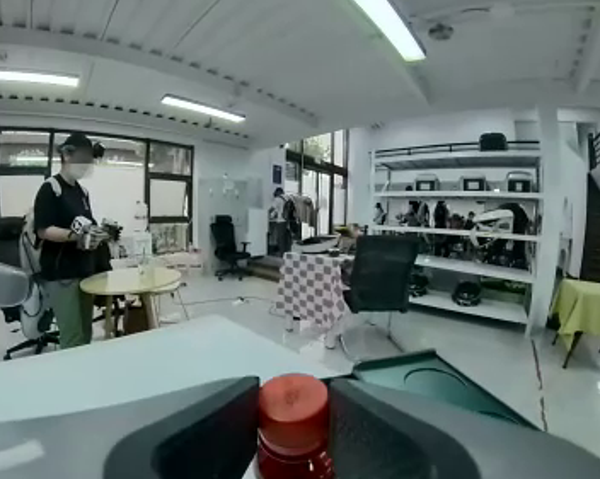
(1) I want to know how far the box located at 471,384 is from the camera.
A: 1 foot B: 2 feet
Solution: A
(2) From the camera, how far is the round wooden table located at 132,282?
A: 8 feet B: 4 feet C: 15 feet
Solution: B
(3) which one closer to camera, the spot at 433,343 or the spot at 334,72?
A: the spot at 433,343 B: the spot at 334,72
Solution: A
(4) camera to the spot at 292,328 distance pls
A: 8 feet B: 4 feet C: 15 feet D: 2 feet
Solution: A
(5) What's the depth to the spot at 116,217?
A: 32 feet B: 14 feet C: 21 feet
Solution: B
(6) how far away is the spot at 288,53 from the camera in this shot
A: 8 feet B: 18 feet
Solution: A
